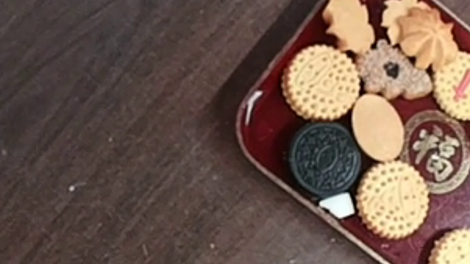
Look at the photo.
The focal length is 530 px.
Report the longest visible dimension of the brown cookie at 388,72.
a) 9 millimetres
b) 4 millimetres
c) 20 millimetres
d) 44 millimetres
d) 44 millimetres
